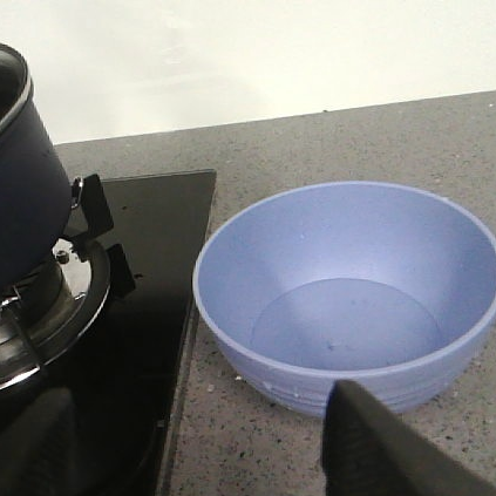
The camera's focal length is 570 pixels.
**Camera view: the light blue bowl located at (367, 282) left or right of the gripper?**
right

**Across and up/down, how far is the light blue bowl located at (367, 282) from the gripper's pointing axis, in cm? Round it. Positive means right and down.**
11, 7

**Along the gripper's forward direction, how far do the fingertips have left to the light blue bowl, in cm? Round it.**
24

